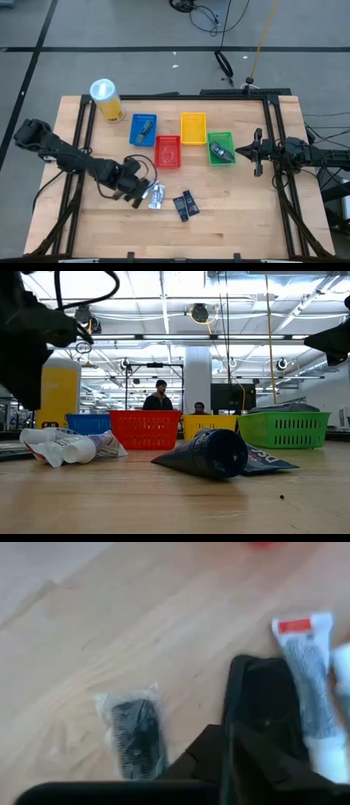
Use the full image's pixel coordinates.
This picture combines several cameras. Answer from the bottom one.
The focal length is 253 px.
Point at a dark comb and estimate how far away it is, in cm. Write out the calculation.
Pixel: (136, 736)
Opposite edges: (107, 739), (161, 730)
Size in pixels = √((161 − 107)² + (739 − 730)²) = 55 px
Physical size ≈ 3.6 cm
Depth = focal length × physical size ÷ size in pixels = 253 × 3.6 ÷ 55 = 16.6 cm
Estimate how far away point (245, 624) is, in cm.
16.0
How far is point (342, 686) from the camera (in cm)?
14.8
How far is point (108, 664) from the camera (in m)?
0.161
